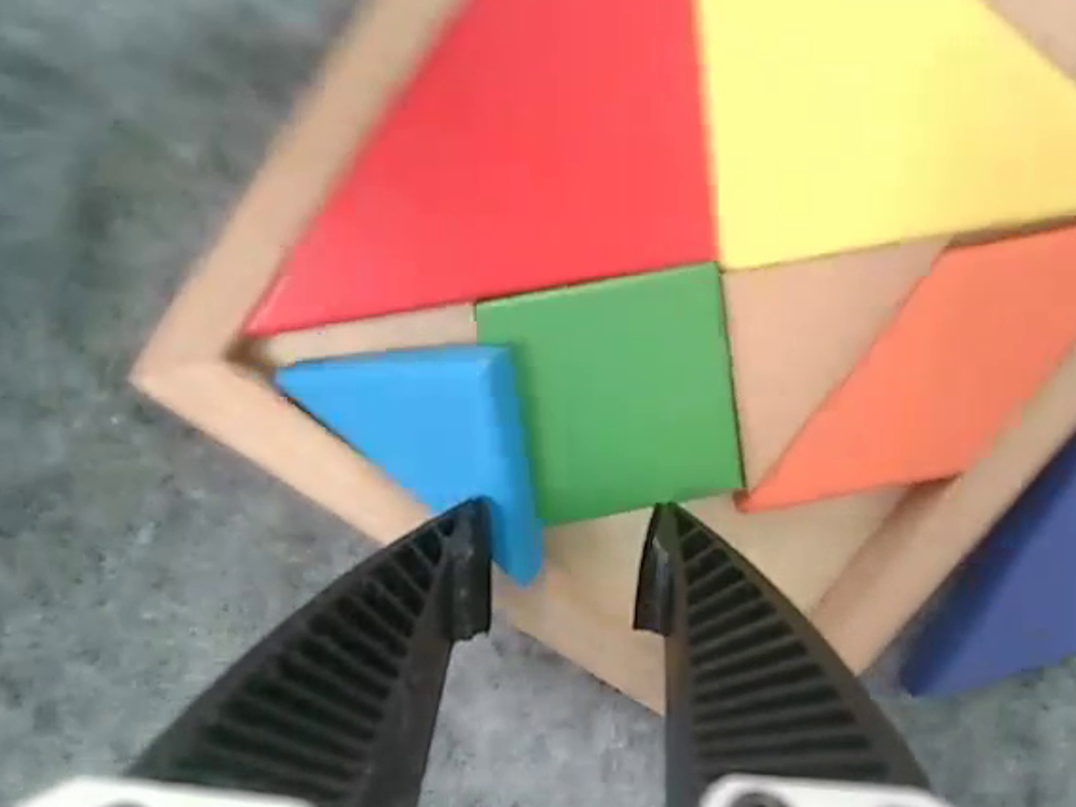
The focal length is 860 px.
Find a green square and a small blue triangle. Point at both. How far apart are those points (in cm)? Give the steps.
Green square: at (623, 358), depth ~ 12.9 cm
Small blue triangle: at (430, 414), depth ~ 12.6 cm
Offset across the image ~ 3.0 cm
Depth offset = 12.9 - 12.6 = 0.3 cm
Total distance = sqrt(offset across the image**2 + depth offset**2) = sqrt(3.0**2 + 0.3**2) = 3.0 cm
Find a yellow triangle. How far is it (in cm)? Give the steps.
Location: (884, 112)
Edge pixels: (708, 107), (1060, 73)
Size in the image = sqrt((1060 - 708)**2 + (107 - 73)**2) = 354 px
Physical size ~ 5.2 cm
Depth = focal length * physical size / size in the image = 860 * 5.2 / 354 = 12.6 cm
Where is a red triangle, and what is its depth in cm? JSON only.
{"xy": [539, 161], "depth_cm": 12.2}
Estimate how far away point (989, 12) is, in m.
0.122
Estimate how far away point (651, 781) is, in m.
0.154
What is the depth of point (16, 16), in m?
0.122
